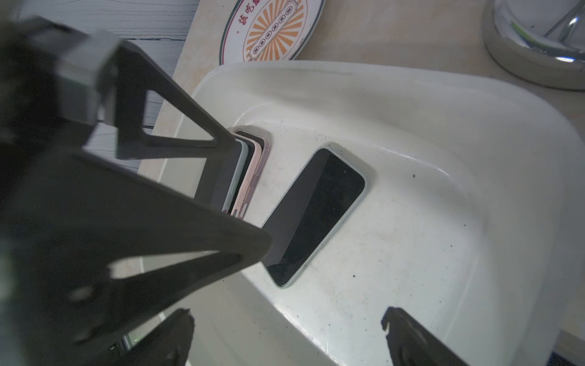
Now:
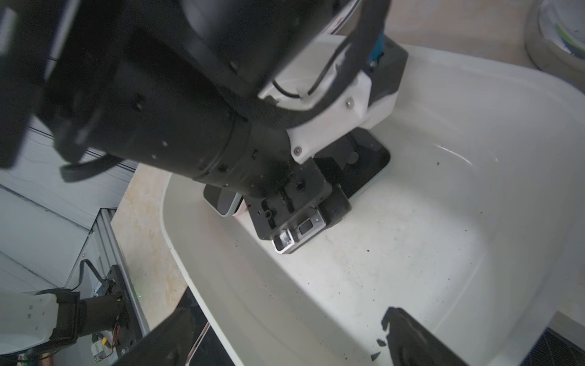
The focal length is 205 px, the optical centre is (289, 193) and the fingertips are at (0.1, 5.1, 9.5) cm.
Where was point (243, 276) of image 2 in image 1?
[231, 315]
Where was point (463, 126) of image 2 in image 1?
[434, 137]
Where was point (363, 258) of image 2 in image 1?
[349, 284]
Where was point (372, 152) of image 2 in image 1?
[347, 177]
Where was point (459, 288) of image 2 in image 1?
[452, 311]
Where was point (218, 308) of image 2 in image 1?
[198, 351]
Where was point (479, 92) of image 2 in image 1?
[440, 104]
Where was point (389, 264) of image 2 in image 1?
[376, 289]
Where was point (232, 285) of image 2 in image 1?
[218, 327]
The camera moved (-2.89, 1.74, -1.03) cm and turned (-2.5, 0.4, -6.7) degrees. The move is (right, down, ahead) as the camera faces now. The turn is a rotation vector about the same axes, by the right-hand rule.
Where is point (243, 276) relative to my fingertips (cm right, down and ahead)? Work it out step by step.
Match in image 1: (231, 315)
Lens distortion: small
Corrected for the turn = (231, 315) rotated by (2.5, -0.4, 6.7) degrees = (218, 296)
Shift in x = 218 - 243 = -25 px
Pixels from centre = 218 - 289 = -71 px
Depth = (focal length × move right - pixels from centre × move ahead) / shift = (205 × (-2.89) - (-71) × (-1.03)) / (-25) = (-592.45 - 73.13) / (-25) = -665.58 / (-25) = 26.6 cm
Right of the camera ≈ -5.9 cm
Down from the camera ≈ 10.0 cm
From the fingertips = (right, down, depth) - fingertips = (-5.9, 10.0, 26.6) - (0.1, 5.1, 9.5) = (-6.0, 4.9, 17.1) cm
Would the fingertips close on that exact spot? no
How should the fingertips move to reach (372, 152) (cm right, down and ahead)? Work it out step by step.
Match in image 1: (347, 177)
Lens distortion: small
Corrected for the turn = (347, 177) rotated by (2.5, -0.4, 6.7) degrees = (348, 175)
Shift in x = 348 - 372 = -24 px
Pixels from centre = 348 - 289 = 59 px
Depth = (focal length × move right - pixels from centre × move ahead) / shift = (205 × (-2.89) - 59 × (-1.03)) / (-24) = (-592.45 - (-60.77)) / (-24) = -531.68 / (-24) = 22.2 cm
Right of the camera ≈ 9.0 cm
Down from the camera ≈ -4.1 cm
From the fingertips = (right, down, depth) - fingertips = (9.0, -4.1, 22.2) - (0.1, 5.1, 9.5) = (8.9, -9.2, 12.7) cm
Would the fingertips close on that exact spot? no
